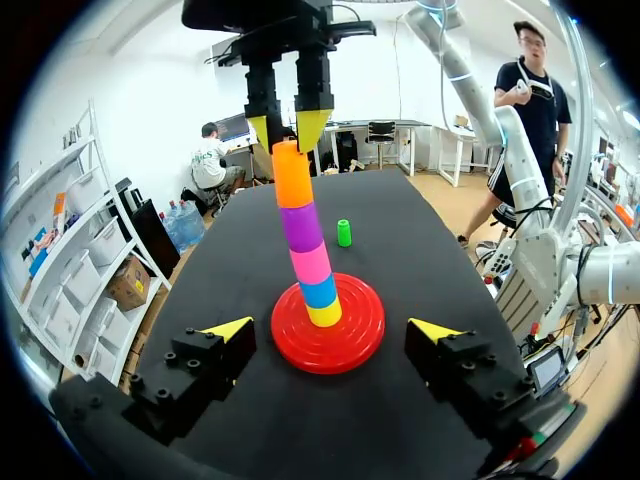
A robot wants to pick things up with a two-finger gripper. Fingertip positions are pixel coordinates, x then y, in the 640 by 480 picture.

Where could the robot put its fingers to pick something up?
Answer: [[333, 236], [355, 234]]

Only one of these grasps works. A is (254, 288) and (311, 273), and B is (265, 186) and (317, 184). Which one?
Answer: B

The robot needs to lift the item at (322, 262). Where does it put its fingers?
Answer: [[263, 191], [324, 178]]

